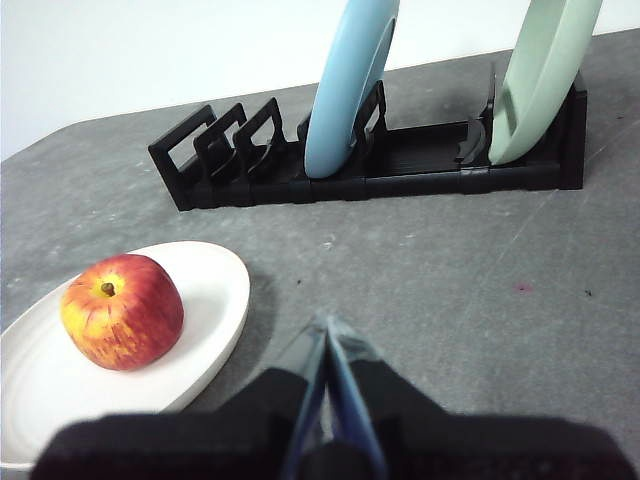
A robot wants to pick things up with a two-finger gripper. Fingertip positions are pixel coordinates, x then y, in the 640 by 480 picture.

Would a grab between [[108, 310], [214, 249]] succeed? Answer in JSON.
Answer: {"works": false, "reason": "finger_hits_object"}

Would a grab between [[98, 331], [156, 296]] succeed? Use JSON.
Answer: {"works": false, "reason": "too_narrow"}

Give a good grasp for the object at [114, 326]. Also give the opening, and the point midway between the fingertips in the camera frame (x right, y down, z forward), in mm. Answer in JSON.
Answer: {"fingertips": [[61, 355], [187, 275]], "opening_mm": 90, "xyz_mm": [-134, 50, 304]}

